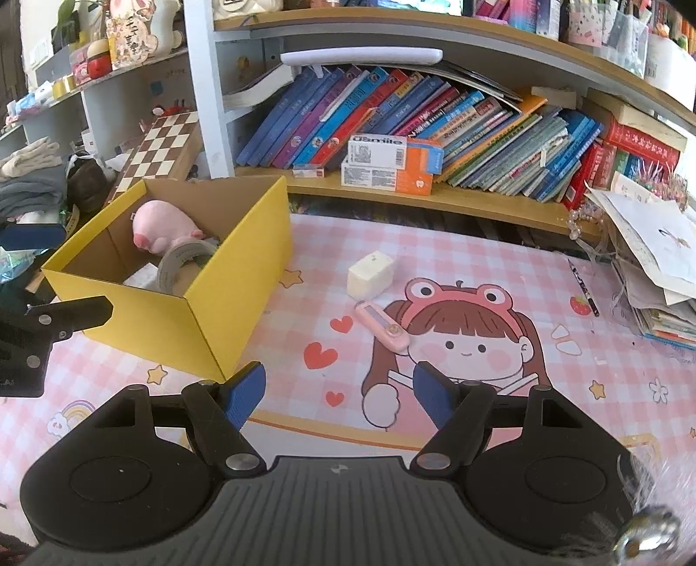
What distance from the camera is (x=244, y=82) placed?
1.758 ft

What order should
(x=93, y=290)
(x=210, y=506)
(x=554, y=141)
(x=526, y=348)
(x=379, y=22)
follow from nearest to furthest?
(x=210, y=506), (x=93, y=290), (x=526, y=348), (x=379, y=22), (x=554, y=141)

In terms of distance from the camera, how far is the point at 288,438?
10.21 inches

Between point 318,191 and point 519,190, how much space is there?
0.358m

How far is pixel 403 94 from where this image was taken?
1.451ft

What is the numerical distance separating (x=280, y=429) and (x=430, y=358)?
0.164m

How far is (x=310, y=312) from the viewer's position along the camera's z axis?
0.368m

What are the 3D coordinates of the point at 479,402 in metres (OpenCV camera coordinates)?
(0.039, 0.031, 0.079)

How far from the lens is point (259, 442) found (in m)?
0.256

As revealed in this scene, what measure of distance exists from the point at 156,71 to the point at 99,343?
2.546ft

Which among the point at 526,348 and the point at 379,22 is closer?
the point at 526,348

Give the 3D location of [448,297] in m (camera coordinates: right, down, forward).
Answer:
(0.137, 0.009, 0.382)

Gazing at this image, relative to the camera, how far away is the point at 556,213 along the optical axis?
18.53 inches

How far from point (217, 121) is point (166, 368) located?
379 mm

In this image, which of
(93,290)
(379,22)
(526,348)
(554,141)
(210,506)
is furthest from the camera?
(554,141)

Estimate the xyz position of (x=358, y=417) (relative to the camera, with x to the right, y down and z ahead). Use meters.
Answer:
(0.019, 0.113, 0.275)

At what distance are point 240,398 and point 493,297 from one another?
0.363 m

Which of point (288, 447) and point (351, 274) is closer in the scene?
point (288, 447)

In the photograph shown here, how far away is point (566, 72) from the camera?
1.351 feet

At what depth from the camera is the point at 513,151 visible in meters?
0.448

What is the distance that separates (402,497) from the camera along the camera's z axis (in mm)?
46

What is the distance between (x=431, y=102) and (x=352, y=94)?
5.01 inches
